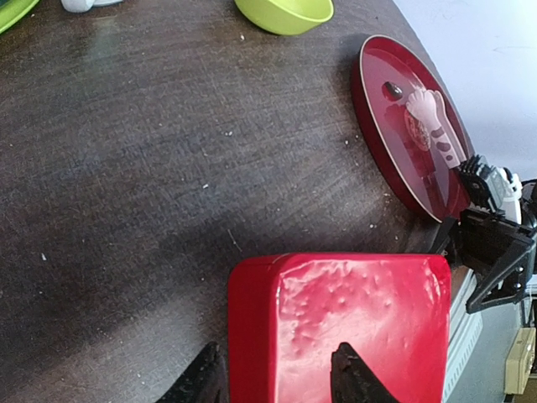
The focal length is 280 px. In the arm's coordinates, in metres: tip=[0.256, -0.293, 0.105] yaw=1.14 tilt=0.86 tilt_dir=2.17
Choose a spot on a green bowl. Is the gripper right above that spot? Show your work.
Green bowl: pixel (282, 17)
Going straight down, the gripper lands at: (203, 324)
Error right in the picture ≈ 0.030 m
Error up in the picture ≈ 0.255 m
Picture right, in the arm's axes = (cos(yaw), sin(yaw)) = (cos(1.14), sin(1.14)) = (0.418, 0.909)
Picture up, in the arm's axes = (-sin(yaw), cos(yaw)) = (-0.909, 0.418)
Move = error right × picture right + error up × picture up = 0.030 × (0.418, 0.909) + 0.255 × (-0.909, 0.418) = (-0.219, 0.134) m
Target = tip + move = (0.256, -0.293) + (-0.219, 0.134) = (0.037, -0.159) m
Length of the move = √((-0.219)² + 0.134²) = 0.257 m
Lined up (within 0.02 m)? 0.257 ≥ 0.02, so no
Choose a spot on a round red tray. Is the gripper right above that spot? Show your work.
Round red tray: pixel (430, 188)
Going straight down, the gripper lands at: (203, 324)
Error right in the picture ≈ 0.304 m
Error up in the picture ≈ 0.156 m
Picture right, in the arm's axes = (cos(yaw), sin(yaw)) = (cos(1.14), sin(1.14)) = (0.418, 0.909)
Picture up, in the arm's axes = (-sin(yaw), cos(yaw)) = (-0.909, 0.418)
Move = error right × picture right + error up × picture up = 0.304 × (0.418, 0.909) + 0.156 × (-0.909, 0.418) = (-0.015, 0.342) m
Target = tip + move = (0.256, -0.293) + (-0.015, 0.342) = (0.241, 0.049) m
Length of the move = √((-0.015)² + 0.342²) = 0.342 m
Lined up (within 0.02 m)? 0.342 ≥ 0.02, so no
